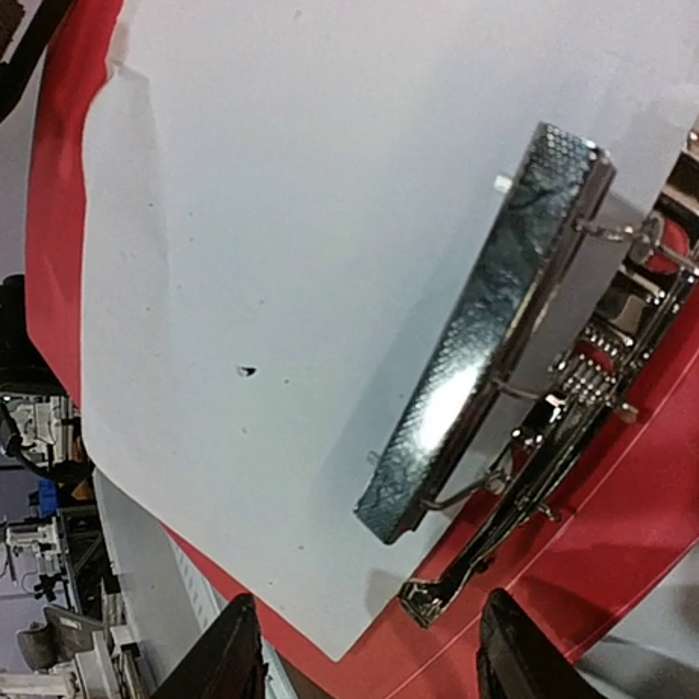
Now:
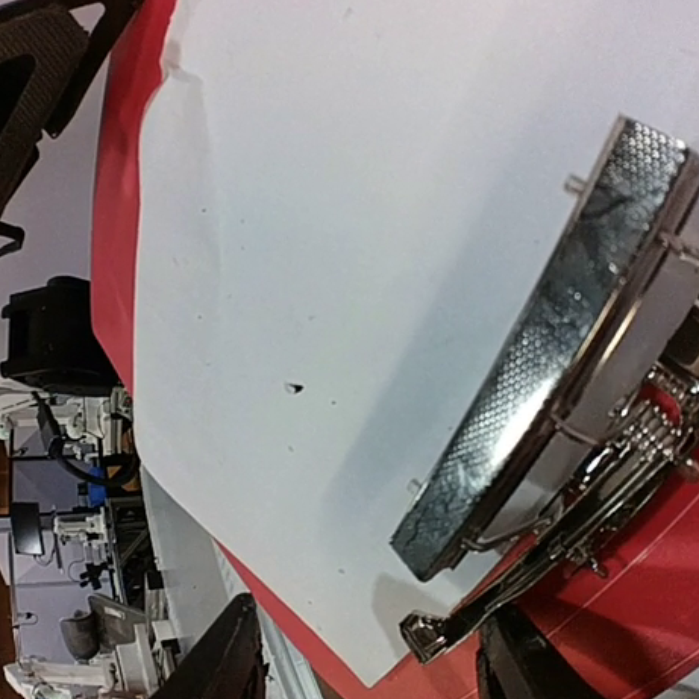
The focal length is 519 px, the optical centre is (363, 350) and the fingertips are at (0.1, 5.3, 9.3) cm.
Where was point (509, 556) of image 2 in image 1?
[466, 510]
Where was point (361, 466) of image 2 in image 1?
[318, 441]
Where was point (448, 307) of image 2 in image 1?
[397, 285]
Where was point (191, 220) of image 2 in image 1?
[139, 215]
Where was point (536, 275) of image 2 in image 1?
[474, 257]
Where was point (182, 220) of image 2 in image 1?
[129, 215]
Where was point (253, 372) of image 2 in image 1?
[205, 359]
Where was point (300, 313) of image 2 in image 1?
[251, 299]
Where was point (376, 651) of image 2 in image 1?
[343, 624]
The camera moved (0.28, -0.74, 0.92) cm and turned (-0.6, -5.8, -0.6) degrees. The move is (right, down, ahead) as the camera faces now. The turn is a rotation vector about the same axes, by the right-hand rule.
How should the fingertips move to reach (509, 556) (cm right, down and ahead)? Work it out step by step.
Same point in image 1: (466, 510)
Lens distortion: too large to triangulate
Depth ≈ 8.9 cm
Right of the camera ≈ 2.7 cm
Down from the camera ≈ 3.9 cm
From the fingertips = (right, down, depth) − fingertips = (2.7, 3.9, 8.9) − (0.1, 5.3, 9.3) = (2.6, -1.4, -0.4) cm
Would closing now pinch that exact spot? maybe
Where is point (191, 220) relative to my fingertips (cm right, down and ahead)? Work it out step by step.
Same point in image 1: (139, 215)
Lens distortion: too large to triangulate
Depth ≈ 14.1 cm
Right of the camera ≈ -5.0 cm
Down from the camera ≈ -3.7 cm
From the fingertips = (right, down, depth) − fingertips = (-5.0, -3.7, 14.1) − (0.1, 5.3, 9.3) = (-5.1, -9.0, 4.8) cm
Would closing now pinch that exact spot? no
